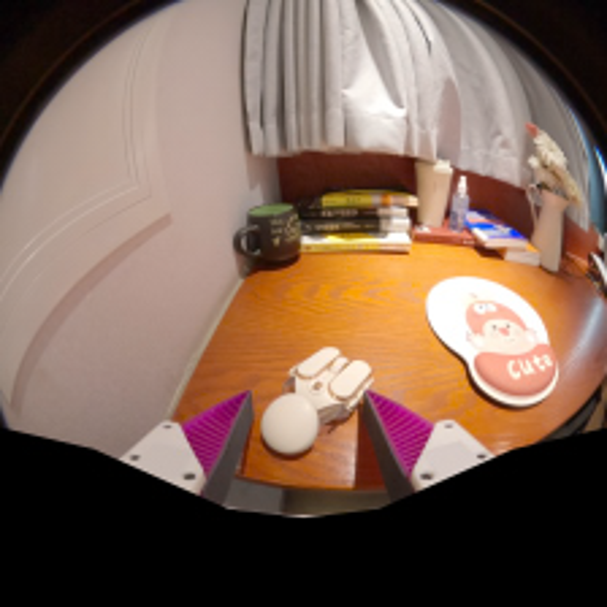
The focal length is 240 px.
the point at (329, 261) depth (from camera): 0.418 m.
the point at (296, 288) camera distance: 0.359 m.
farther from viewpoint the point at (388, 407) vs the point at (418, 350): The point at (418, 350).
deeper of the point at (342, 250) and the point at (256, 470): The point at (342, 250).
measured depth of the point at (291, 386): 0.210 m.
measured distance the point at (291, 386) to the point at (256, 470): 0.086 m.
